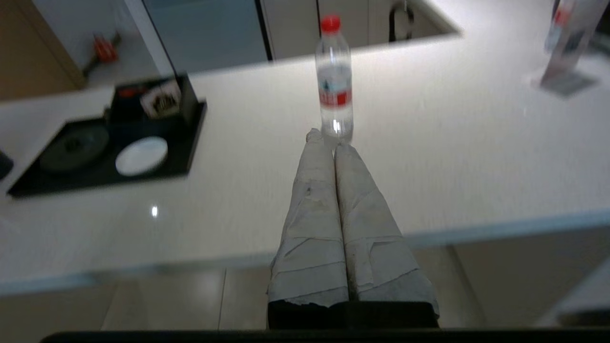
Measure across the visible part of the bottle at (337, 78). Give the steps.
Physical size ≈ 5.9 cm
Opposite edges: (317, 80), (351, 78)
Size in pixels = sqrt((351 - 317)^2 + (80 - 78)^2) = 34 px
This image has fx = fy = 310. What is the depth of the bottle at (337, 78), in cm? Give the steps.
Distance = focal length * physical size / size in pixels = 310 * 5.9 / 34 = 53.8 cm
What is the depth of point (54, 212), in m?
0.54
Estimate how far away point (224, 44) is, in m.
1.82
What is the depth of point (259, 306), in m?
1.28
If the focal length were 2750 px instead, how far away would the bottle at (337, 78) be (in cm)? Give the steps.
Distance = focal length * physical size / size in pixels = 2750 * 5.9 / 34 = 477.2 cm
